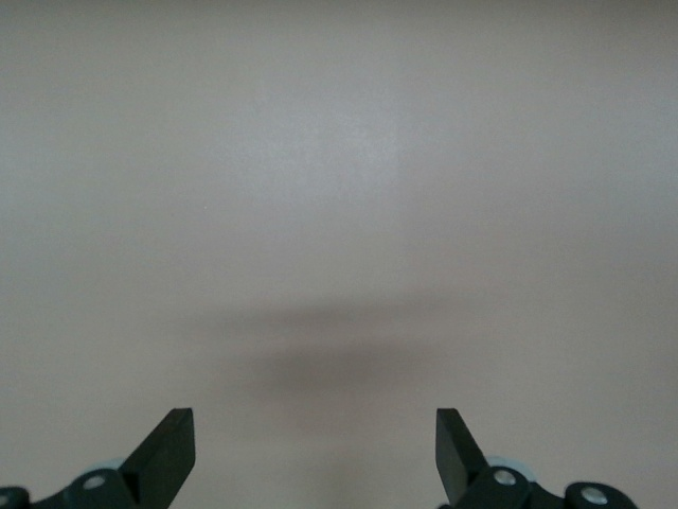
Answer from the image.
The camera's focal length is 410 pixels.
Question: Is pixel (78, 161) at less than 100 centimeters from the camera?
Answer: yes

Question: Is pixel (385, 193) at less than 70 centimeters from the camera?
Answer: yes

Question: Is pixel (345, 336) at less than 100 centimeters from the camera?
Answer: yes

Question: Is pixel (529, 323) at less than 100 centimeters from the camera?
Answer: yes

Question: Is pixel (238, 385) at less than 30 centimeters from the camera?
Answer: no

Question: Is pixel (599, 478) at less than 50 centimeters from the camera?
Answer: no

